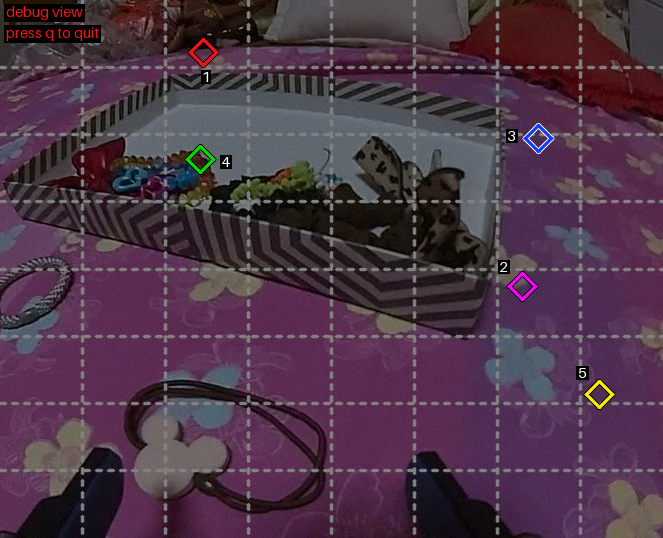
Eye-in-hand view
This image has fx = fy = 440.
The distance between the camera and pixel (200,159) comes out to 0.288 metres.
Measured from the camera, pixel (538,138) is 0.381 metres away.
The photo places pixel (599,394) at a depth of 0.169 metres.
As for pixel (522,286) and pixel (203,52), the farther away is pixel (203,52).
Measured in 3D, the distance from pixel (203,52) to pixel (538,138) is 0.540 metres.
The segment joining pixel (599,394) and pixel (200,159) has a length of 0.279 metres.
